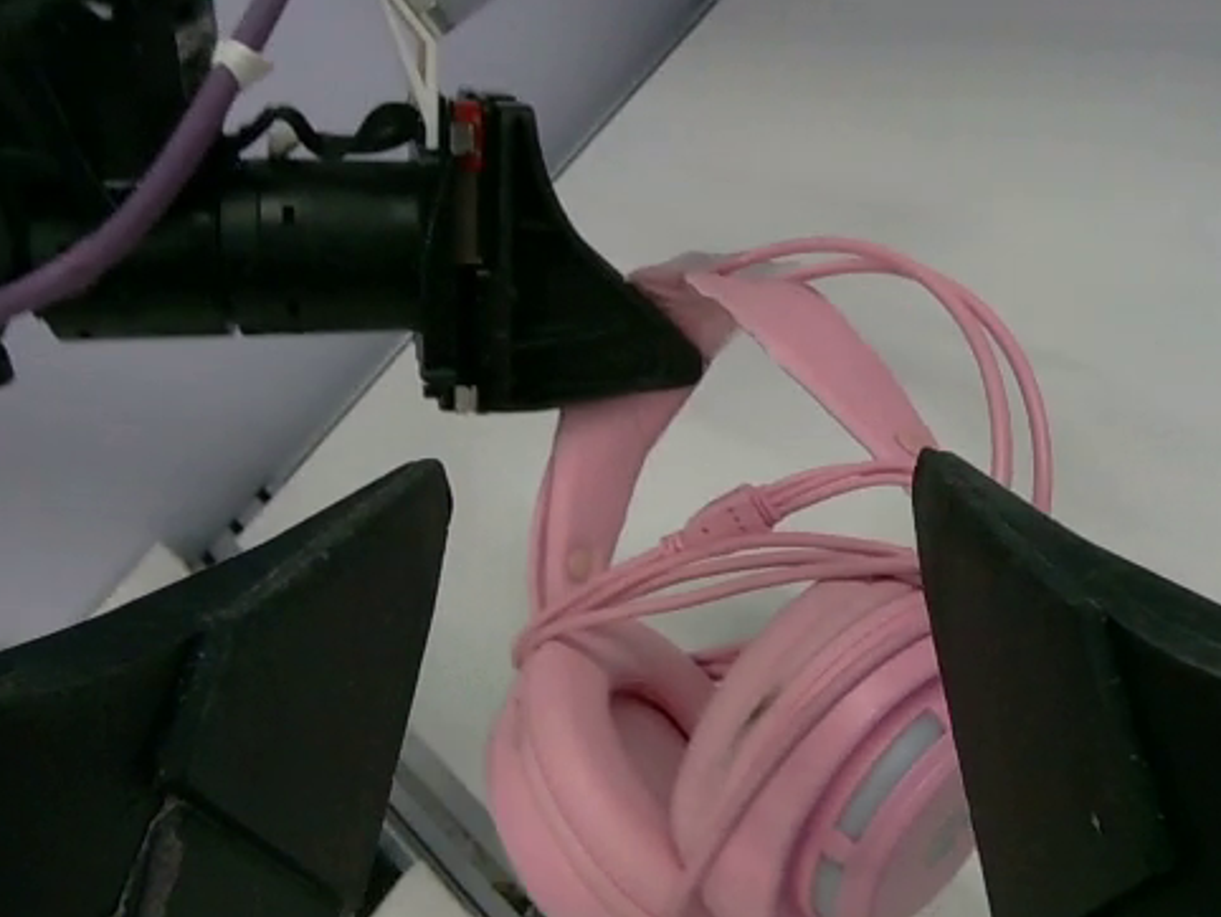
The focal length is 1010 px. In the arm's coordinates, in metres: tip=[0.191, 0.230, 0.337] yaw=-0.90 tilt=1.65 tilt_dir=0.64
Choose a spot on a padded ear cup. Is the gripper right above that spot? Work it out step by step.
Padded ear cup: at (852, 837)
Where the gripper would land: (916, 768)
Gap right in the image ≈ -0.018 m
Gap up in the image ≈ -0.010 m
Image right, in the arm's axes = (cos(yaw), sin(yaw)) = (cos(-0.90), sin(-0.90)) = (0.622, -0.783)
Image up, in the arm's axes = (-sin(yaw), cos(yaw)) = (0.783, 0.622)
Move = gap right × image right + gap up × image up = -0.018 × (0.622, -0.783) + (-0.010) × (0.783, 0.622) = (-0.019, 0.008) m
Goal = tip + move = (0.191, 0.230) + (-0.019, 0.008) = (0.172, 0.238) m
Length of the move = √((-0.019)² + 0.008²) = 0.021 m
Lined up (within 0.02 m)? 0.021 ≥ 0.02, so no
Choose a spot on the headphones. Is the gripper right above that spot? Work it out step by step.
Headphones: at (756, 794)
Where the gripper would land: (916, 768)
Gap right in the image ≈ -0.036 m
Gap up in the image ≈ -0.002 m
Image right, in the arm's axes = (cos(yaw), sin(yaw)) = (cos(-0.90), sin(-0.90)) = (0.622, -0.783)
Image up, in the arm's axes = (-sin(yaw), cos(yaw)) = (0.783, 0.622)
Move = gap right × image right + gap up × image up = -0.036 × (0.622, -0.783) + (-0.002) × (0.783, 0.622) = (-0.024, 0.027) m
Goal = tip + move = (0.191, 0.230) + (-0.024, 0.027) = (0.167, 0.257) m
Length of the move = √((-0.024)² + 0.027²) = 0.036 m
Lined up (within 0.02 m)? 0.036 ≥ 0.02, so no
